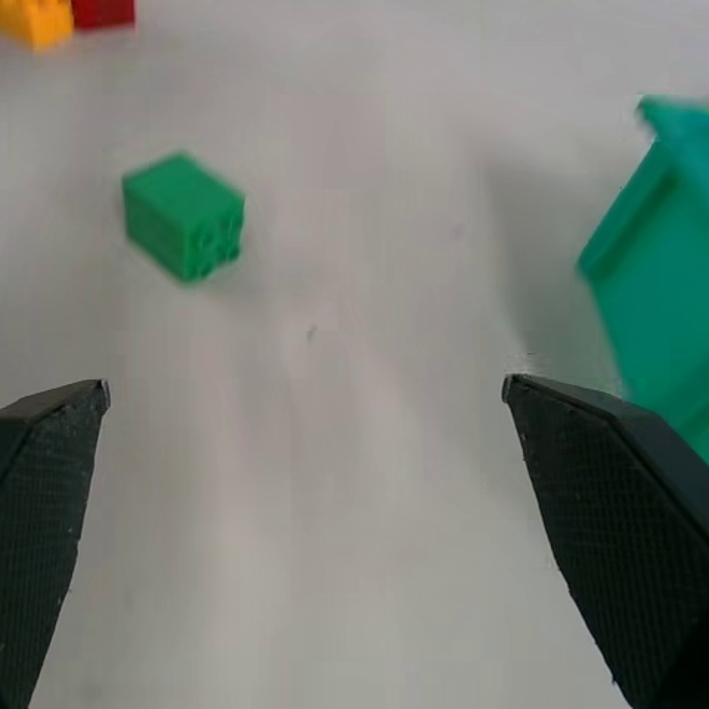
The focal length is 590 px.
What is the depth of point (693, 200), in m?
0.21
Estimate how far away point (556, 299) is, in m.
0.27
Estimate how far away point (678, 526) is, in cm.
6.1
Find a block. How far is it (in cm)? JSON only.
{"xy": [185, 219], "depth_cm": 22.2}
